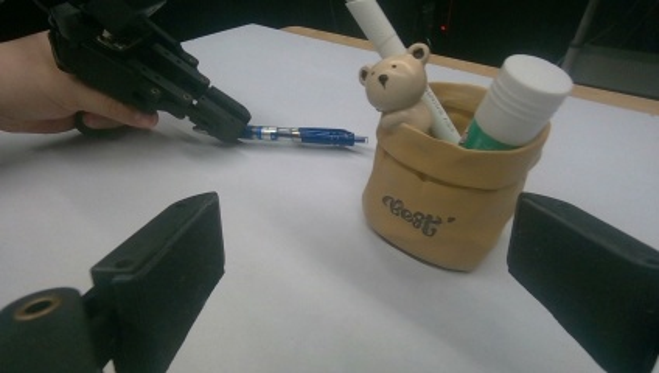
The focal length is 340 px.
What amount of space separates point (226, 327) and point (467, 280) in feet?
0.41

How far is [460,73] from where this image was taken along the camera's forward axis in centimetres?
40.8

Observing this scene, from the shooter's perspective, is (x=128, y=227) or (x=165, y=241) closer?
(x=165, y=241)

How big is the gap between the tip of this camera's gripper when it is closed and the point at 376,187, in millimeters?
72

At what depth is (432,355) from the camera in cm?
14.8

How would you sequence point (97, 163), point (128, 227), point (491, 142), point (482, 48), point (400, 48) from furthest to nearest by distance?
point (482, 48)
point (97, 163)
point (128, 227)
point (400, 48)
point (491, 142)

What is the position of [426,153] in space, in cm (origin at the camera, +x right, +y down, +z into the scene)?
(4.2, -1.4, 14.7)

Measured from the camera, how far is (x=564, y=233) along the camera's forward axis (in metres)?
0.08

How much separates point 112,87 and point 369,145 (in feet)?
0.64

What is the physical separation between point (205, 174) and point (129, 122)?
0.07 metres

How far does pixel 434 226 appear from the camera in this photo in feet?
0.54

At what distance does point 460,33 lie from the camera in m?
1.83

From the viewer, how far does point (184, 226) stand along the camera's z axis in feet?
0.24

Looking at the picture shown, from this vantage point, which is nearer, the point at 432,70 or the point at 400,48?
the point at 400,48

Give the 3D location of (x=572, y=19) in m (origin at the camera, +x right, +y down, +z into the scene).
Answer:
(0.980, -0.675, 1.354)

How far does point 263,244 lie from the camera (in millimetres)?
201

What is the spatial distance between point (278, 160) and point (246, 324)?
0.14 m

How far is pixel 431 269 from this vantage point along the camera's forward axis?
0.18 meters

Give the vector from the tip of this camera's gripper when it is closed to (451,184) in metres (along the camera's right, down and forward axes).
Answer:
(0.045, -0.007, 0.036)

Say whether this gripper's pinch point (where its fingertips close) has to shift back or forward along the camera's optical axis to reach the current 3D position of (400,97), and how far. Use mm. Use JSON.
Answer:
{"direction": "forward", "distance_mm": 34}

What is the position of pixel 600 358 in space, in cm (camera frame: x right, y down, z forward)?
(5.6, 3.6, 7.0)

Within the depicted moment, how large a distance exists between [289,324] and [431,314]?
0.07m

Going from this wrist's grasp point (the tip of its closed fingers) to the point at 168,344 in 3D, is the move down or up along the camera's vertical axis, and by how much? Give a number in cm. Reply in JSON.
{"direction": "down", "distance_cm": 2.5}

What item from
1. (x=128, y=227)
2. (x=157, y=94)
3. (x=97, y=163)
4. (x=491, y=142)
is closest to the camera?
(x=491, y=142)

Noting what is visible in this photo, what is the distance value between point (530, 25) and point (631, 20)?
0.38 meters

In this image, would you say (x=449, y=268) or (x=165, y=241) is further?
(x=449, y=268)

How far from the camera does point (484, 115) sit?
14.1 centimetres
